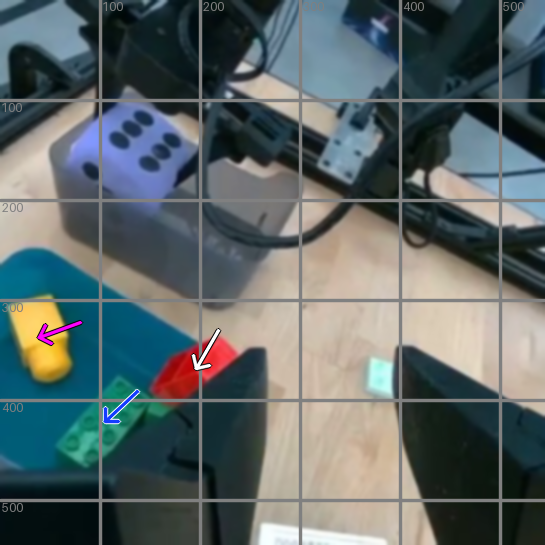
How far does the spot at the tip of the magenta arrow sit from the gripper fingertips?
29.5 cm.
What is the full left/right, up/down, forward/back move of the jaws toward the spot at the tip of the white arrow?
Left 6.4 cm, down 10.2 cm and forward 17.1 cm.
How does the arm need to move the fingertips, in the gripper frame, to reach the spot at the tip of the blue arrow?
Left 13.1 cm, down 15.2 cm and forward 18.4 cm.
